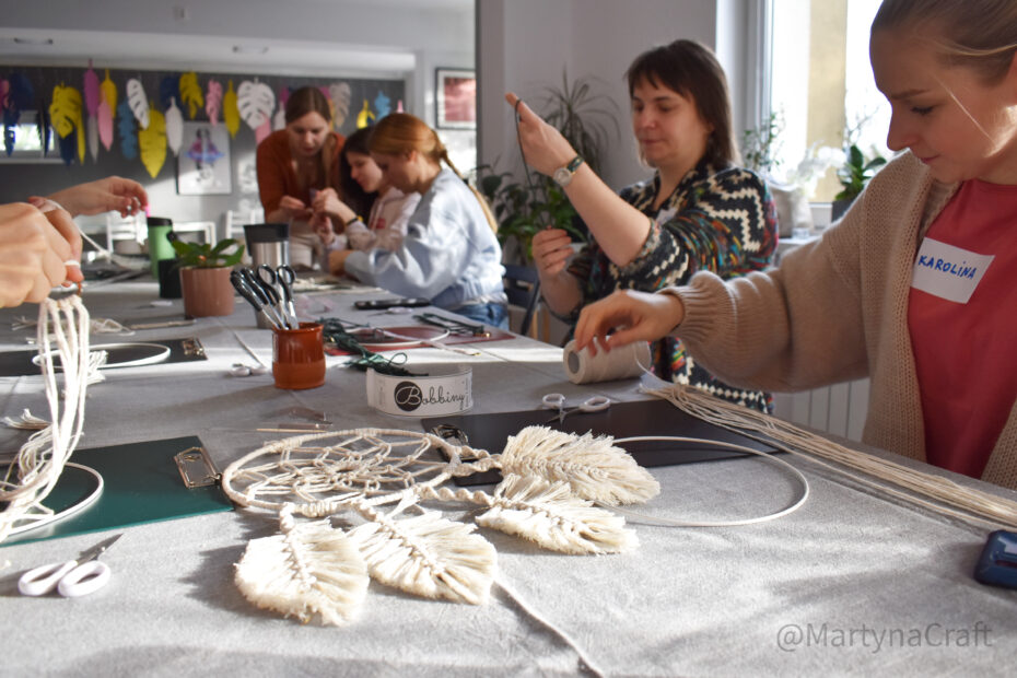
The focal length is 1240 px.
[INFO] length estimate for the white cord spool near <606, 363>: 4.3 inches.
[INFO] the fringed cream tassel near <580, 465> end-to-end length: 5.8 inches.
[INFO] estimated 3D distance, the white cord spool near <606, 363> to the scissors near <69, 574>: 30.6 inches.
